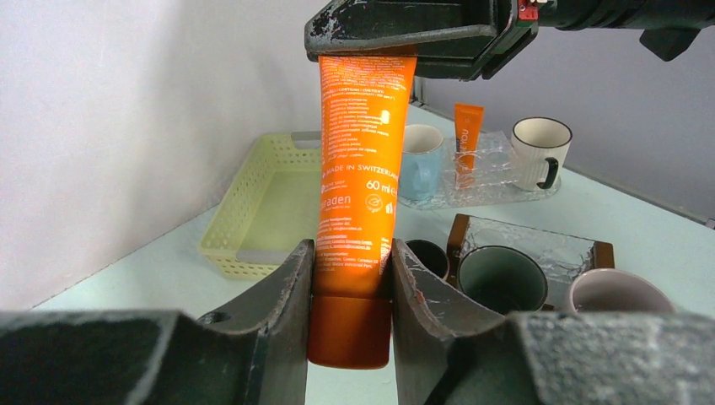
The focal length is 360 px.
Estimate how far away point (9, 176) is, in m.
0.483
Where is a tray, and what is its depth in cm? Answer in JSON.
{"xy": [264, 219], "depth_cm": 64.7}
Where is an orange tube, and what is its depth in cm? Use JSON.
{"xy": [366, 83], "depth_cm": 14.8}
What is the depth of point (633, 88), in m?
0.587
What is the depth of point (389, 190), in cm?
13.5
